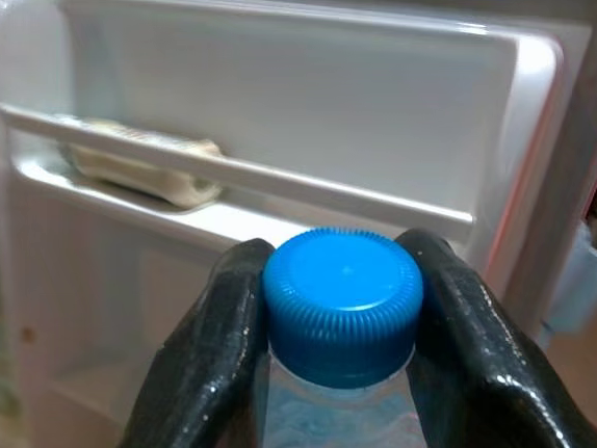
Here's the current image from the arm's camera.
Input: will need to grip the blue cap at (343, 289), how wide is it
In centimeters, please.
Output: I'd put it at 2.5 cm.
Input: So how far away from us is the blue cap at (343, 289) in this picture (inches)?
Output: 2.8 in from the camera.
